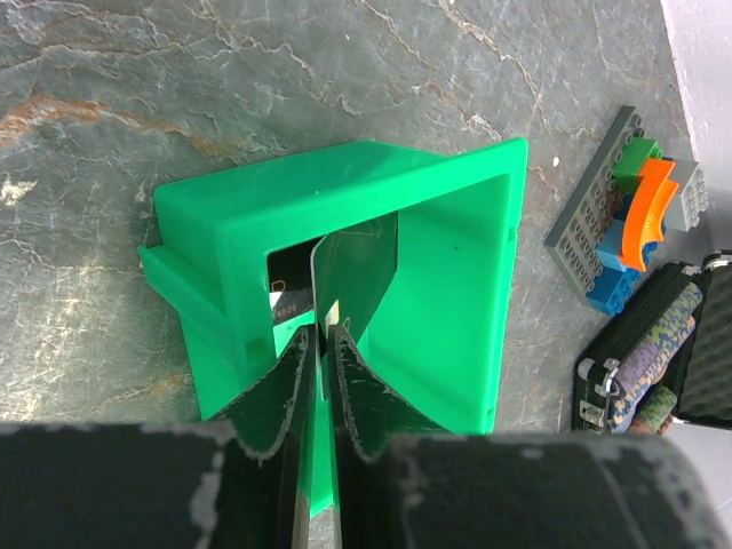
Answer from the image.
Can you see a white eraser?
Nope.

I'd like the distance from the camera to pixel (323, 105). Answer in inches. No need to be exact.
8

Determine whether the green bin located at (453, 275) is positioned at a distance of less than 3 in from the camera. If something is missing from the image, reply 'unknown'.
Nope.

In this image, is the thin credit card located at (352, 269) over 15 in away from the camera? If something is missing from the image, reply 'unknown'.
Nope.

